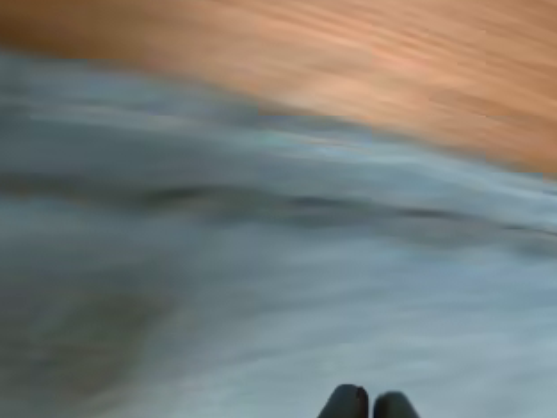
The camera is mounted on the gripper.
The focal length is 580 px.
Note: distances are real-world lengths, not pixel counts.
Distance (the point at (456,365), the point at (492,235)): 5.5 centimetres
range to the point at (353,185): 20.5 centimetres
camera range to the point at (134,180): 19.3 centimetres
the point at (137,61) → the point at (426,235) length: 11.6 centimetres
camera range to the point at (137,61): 18.6 centimetres
the point at (456,365) distance from viewpoint: 22.6 centimetres
